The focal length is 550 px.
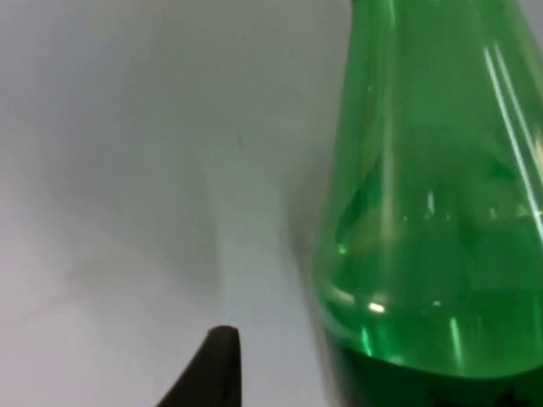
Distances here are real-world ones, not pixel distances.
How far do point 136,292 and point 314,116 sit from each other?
0.222 feet

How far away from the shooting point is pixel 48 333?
0.153m

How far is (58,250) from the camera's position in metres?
0.147

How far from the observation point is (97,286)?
0.491 feet

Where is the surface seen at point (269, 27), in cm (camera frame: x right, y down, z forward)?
(-0.1, -4.3, 13.4)

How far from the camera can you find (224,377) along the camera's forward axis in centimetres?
8.9

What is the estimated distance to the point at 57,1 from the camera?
5.21 inches

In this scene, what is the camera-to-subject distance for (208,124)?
0.139 meters

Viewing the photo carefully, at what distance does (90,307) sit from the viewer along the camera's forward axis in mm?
151

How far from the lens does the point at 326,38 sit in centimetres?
13.5

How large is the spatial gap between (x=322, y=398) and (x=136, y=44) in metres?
0.109

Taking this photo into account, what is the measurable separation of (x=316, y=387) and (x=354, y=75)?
0.287ft

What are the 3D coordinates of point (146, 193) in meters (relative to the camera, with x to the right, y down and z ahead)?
(-0.033, -0.003, 0.144)

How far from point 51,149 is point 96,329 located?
5.1 centimetres

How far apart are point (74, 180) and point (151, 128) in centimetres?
2.5

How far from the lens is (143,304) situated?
0.151m

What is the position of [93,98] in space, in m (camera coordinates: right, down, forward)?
(-0.045, -0.026, 0.138)

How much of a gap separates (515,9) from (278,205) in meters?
0.074
